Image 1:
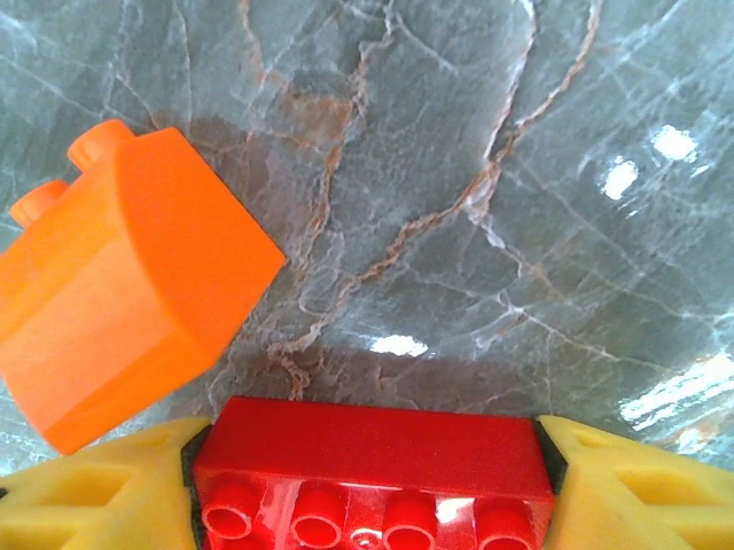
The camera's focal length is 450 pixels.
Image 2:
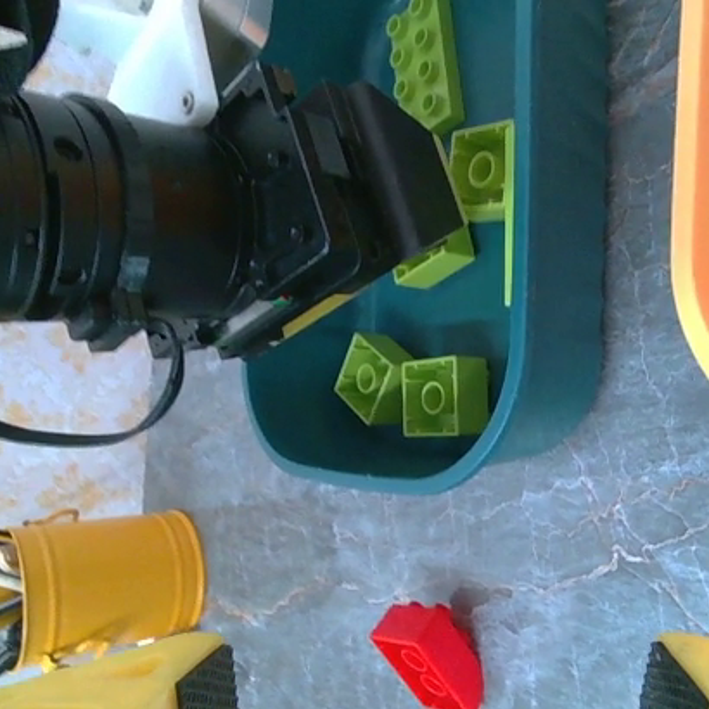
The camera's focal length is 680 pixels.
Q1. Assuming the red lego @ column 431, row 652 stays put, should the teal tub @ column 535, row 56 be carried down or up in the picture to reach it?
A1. down

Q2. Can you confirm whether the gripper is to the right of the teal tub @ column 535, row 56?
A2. no

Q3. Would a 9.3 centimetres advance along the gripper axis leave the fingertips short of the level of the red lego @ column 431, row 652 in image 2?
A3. yes

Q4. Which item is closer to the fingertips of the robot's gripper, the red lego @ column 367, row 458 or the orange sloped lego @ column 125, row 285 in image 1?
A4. the red lego

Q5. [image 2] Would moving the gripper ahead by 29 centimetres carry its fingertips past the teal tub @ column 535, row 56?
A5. yes

